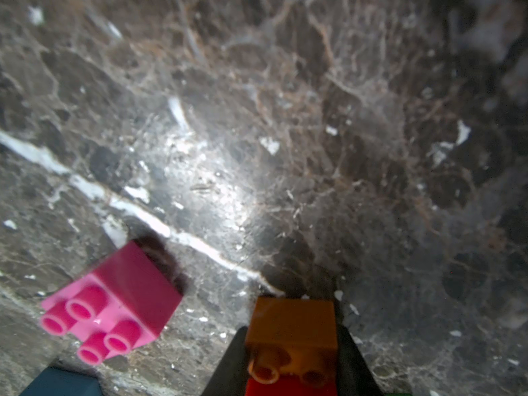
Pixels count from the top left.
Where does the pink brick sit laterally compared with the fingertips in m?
Left 0.060 m.
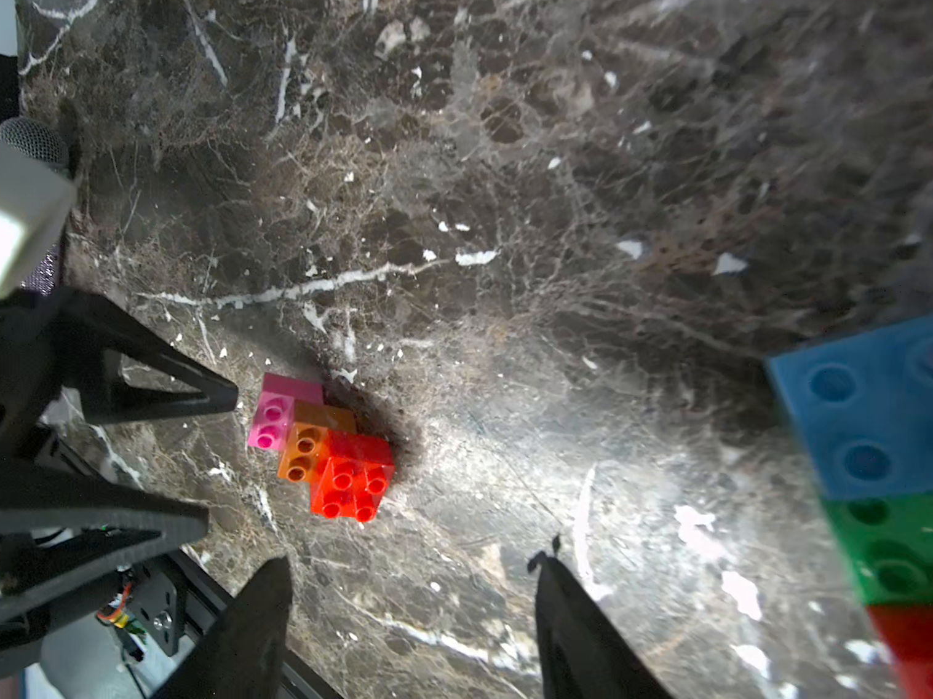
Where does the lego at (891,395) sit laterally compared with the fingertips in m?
Right 0.101 m.
